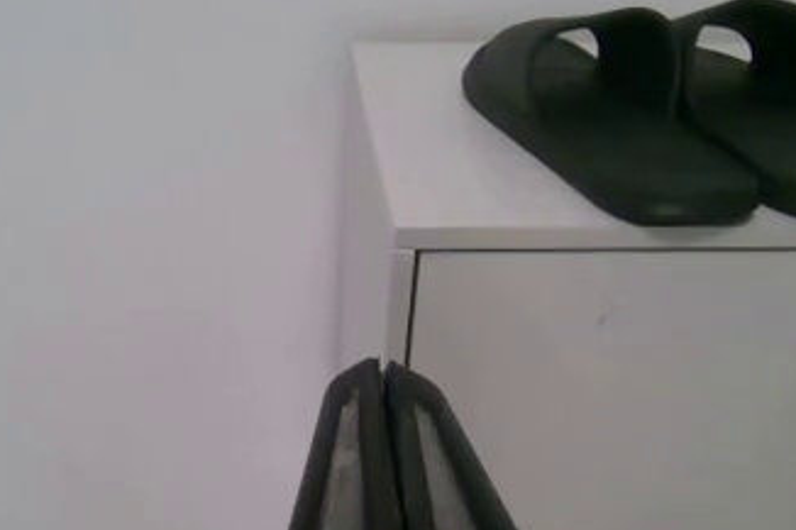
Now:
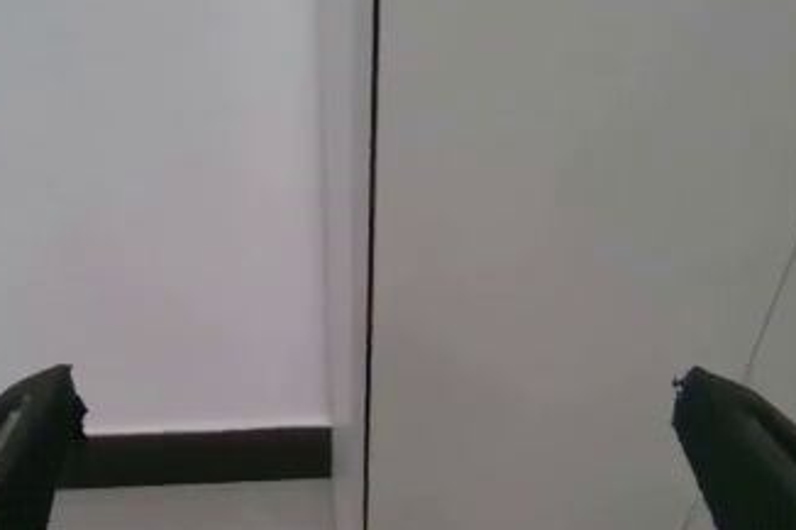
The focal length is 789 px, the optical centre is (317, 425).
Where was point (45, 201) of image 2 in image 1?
[86, 495]
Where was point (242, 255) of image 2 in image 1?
out of view
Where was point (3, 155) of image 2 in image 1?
[52, 464]
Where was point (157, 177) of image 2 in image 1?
[187, 482]
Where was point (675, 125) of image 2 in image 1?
out of view
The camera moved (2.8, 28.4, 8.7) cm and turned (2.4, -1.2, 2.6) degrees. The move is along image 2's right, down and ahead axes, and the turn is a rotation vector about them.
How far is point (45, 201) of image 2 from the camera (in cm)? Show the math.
Match in image 1: (86, 495)
Lens distortion: small
Corrected for the turn = (86, 495) rotated by (-2.4, 1.2, -2.6) degrees = (107, 538)
Shift in y = 538 − 201 = 337 px
Pixels from centre = 538 − 425 = 113 px
Depth = (focal length × move down − pixels from centre × move ahead) / shift = (789 × 28.4 − 113 × 8.7) / 337 = (22407.6 − 983.1) / 337 = 21424.5 / 337 = 63.6 cm
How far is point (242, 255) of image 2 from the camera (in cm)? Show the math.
Match in image 1: out of view, so can't triangulate
Estimated depth ≈ 66.8 cm
